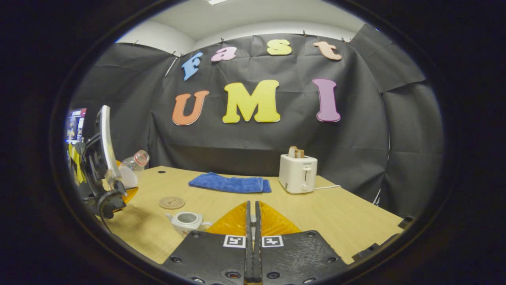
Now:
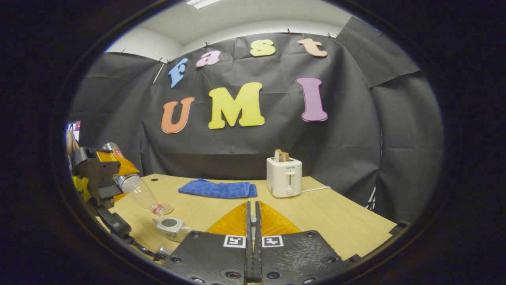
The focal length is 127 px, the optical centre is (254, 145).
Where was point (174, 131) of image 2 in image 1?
[185, 123]
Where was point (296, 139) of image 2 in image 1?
[309, 138]
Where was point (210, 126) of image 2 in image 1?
[224, 120]
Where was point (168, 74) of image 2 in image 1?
[182, 67]
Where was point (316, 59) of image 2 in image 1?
[331, 62]
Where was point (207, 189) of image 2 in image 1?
[220, 183]
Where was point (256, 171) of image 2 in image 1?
[269, 167]
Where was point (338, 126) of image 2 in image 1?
[350, 127]
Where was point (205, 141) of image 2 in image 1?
[218, 135]
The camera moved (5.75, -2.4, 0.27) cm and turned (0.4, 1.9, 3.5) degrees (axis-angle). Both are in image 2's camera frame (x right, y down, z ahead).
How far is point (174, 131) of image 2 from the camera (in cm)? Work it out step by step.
Same point in image 1: (185, 123)
Lens distortion: too large to triangulate
Depth ≈ 81.8 cm
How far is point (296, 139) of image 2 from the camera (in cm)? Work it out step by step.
Same point in image 1: (309, 138)
Lens distortion: small
Without the rotation = (309, 138) rotated by (-0.4, -1.9, -3.5) degrees = (304, 136)
Disparity in x = 304 - 296 = 8 px, too small to triangulate
Depth ≈ 69.4 cm
